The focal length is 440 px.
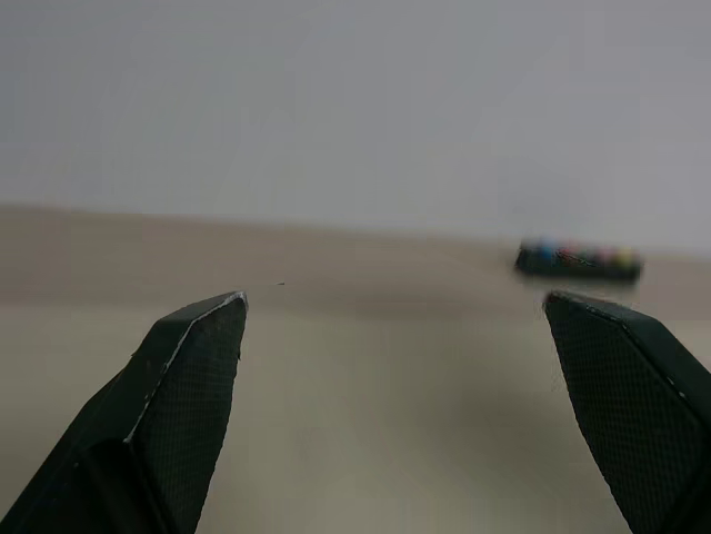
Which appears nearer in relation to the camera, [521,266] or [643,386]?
[643,386]

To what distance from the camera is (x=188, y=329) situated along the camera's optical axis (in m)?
0.071

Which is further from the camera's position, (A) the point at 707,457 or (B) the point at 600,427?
(B) the point at 600,427

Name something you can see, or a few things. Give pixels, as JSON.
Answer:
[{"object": "small black box", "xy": [579, 259]}]

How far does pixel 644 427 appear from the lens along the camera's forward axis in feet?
0.219

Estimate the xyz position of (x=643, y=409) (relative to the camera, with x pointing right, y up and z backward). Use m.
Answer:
(0.045, -0.022, -0.067)

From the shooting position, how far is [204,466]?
0.246 feet

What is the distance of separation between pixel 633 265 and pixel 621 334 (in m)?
0.619

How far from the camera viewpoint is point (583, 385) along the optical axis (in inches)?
3.36

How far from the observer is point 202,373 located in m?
0.076

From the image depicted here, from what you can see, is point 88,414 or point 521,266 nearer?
point 88,414

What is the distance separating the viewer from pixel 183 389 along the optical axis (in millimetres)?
68

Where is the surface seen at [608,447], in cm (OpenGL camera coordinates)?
(4.5, -3.2, -7.7)

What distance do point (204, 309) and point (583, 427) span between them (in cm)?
7.7

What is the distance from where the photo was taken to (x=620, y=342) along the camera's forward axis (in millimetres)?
73

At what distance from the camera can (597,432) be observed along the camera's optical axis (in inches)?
3.16

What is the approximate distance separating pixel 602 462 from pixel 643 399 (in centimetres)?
1.9
